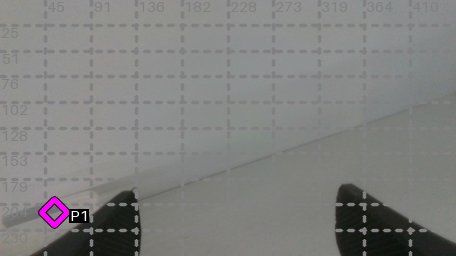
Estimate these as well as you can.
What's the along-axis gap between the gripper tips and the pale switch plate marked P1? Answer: about 28.8 cm
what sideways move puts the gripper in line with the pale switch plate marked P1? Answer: left by 25.0 cm
